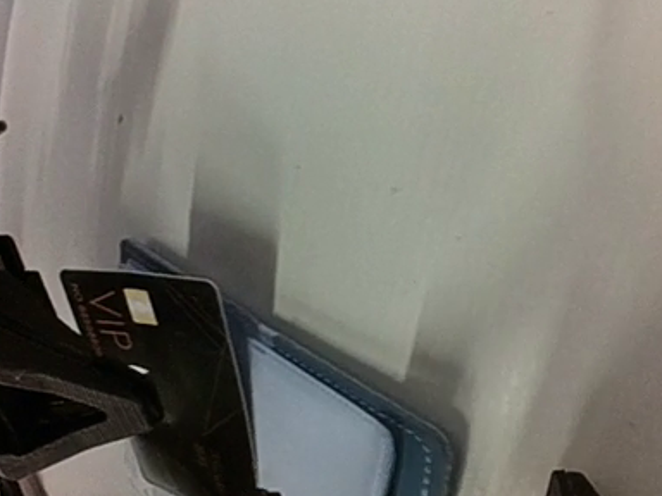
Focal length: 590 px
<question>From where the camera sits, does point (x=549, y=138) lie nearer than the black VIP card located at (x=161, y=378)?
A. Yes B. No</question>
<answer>A.</answer>
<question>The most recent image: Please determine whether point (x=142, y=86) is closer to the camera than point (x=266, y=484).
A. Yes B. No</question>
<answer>B.</answer>
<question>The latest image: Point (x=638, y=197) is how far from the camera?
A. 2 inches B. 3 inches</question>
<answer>B.</answer>
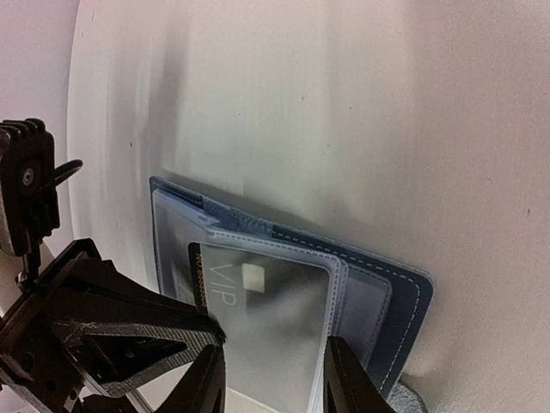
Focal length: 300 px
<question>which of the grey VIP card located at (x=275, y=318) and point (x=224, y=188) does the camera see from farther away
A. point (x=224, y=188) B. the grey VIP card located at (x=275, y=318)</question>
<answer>A.</answer>
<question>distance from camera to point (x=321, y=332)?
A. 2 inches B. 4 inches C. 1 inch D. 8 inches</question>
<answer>B.</answer>
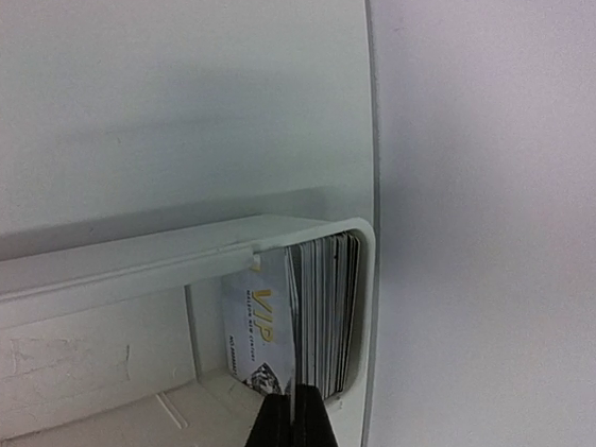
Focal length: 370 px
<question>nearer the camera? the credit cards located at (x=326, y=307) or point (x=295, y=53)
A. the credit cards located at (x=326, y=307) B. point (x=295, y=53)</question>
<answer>A.</answer>
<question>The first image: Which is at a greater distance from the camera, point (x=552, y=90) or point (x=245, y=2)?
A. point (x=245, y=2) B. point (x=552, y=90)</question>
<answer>A.</answer>
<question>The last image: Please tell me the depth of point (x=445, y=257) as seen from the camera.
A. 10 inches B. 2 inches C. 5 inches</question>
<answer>A.</answer>
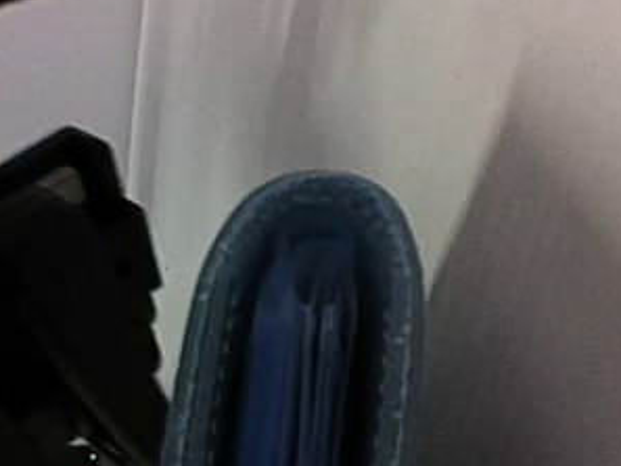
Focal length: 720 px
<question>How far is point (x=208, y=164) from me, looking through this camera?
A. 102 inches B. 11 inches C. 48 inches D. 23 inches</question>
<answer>B.</answer>
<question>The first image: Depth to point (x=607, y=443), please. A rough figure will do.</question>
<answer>3 inches.</answer>
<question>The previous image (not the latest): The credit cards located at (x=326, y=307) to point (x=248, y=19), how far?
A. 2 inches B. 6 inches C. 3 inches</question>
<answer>B.</answer>
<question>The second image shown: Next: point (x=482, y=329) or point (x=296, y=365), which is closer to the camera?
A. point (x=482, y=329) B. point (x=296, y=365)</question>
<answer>A.</answer>
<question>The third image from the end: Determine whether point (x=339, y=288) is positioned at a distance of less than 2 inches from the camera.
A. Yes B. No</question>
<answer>B.</answer>
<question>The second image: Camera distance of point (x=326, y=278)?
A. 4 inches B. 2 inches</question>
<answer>A.</answer>
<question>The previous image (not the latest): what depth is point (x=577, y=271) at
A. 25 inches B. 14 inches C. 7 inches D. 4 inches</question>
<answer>C.</answer>
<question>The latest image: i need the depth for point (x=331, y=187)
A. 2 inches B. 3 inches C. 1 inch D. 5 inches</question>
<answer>B.</answer>
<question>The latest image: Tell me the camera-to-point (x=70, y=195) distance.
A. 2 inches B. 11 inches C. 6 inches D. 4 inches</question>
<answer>C.</answer>
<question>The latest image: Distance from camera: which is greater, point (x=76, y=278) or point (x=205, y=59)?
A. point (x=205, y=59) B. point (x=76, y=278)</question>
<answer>A.</answer>
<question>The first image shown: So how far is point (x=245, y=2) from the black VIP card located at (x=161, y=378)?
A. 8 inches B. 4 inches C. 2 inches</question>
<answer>B.</answer>
